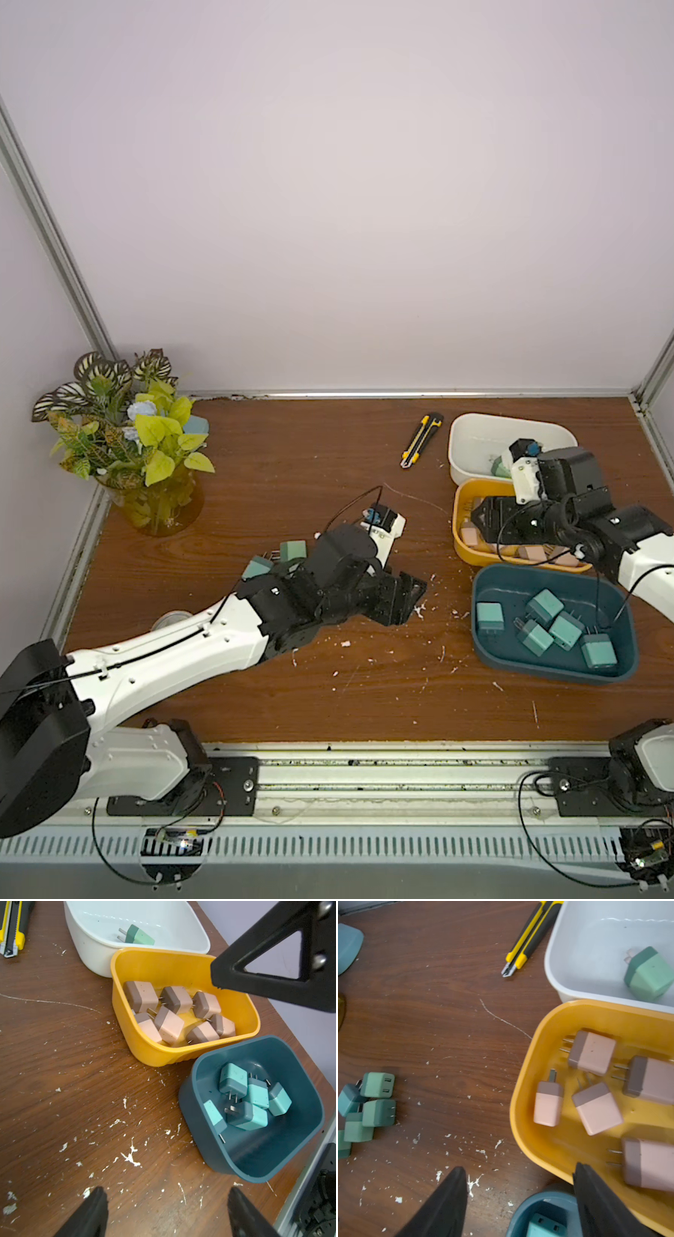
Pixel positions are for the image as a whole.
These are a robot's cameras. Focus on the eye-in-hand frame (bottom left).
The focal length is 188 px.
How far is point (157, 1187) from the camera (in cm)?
23.5
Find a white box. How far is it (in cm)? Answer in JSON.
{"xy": [93, 953], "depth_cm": 27.4}
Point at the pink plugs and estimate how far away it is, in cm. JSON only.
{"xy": [169, 1029], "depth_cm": 29.4}
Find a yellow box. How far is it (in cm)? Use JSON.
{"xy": [148, 1051], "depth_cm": 24.8}
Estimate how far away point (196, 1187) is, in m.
0.254
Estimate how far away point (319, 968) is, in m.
0.100
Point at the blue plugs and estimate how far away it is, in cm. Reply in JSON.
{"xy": [248, 1117], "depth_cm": 27.2}
